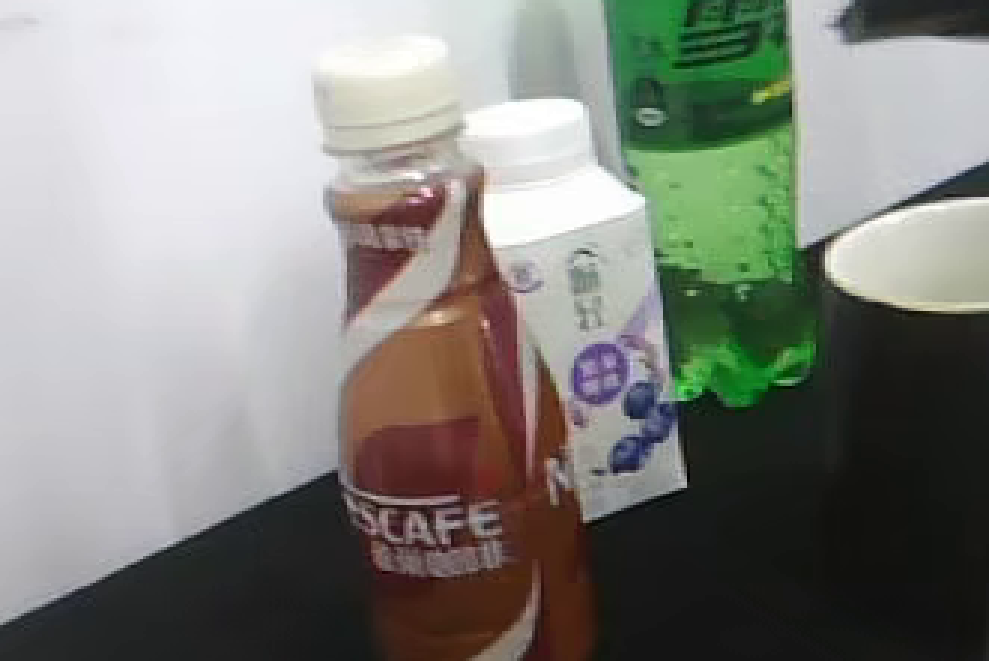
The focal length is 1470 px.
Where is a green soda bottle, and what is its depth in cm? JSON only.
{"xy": [703, 103], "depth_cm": 46.3}
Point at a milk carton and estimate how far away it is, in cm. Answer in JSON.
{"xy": [572, 312], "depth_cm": 41.9}
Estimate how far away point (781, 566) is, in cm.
40.8
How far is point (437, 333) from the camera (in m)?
0.33
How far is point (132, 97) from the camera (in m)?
0.43
